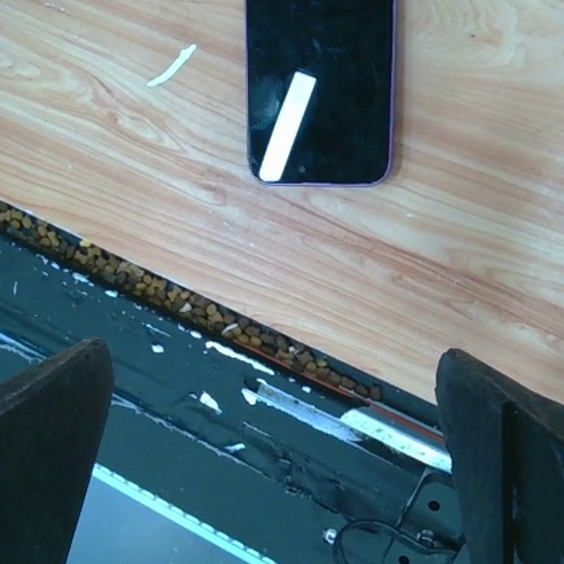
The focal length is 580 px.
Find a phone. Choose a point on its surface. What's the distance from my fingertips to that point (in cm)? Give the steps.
Where the fingertips would meet: at (271, 353), depth ≈ 14.9 cm
Phone: at (318, 6), depth ≈ 26.0 cm
Ahead = object depth - fingertip depth = 26.0 - 14.9 = 11.1 cm
Right of the fingertips ≈ 1.7 cm
Down from the fingertips ≈ -14.4 cm
Total distance = √(ahead² + right² + down²) = √(11.1² + 1.7² + (-14.4)²) = 18.3 cm
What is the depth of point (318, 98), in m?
0.269
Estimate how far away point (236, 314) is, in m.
0.338
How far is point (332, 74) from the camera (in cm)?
26.4
